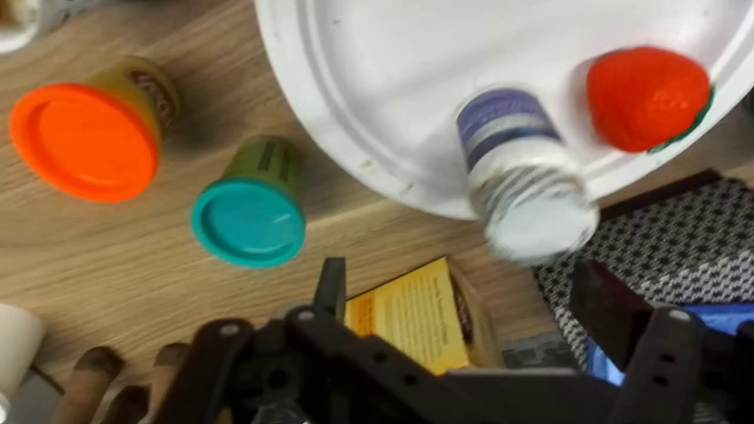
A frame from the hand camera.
> What distance is the green-lidded tub seen at (250, 217) from the camera at? (Unit: inches)
7.7
> Give me the width of the green-lidded tub seen at (250, 217), please. (Unit: inches)
1.8
> Straight-line distance, the orange-lidded tub seen at (89, 142) to the green-lidded tub seen at (250, 217)? (Unit: inches)
2.7
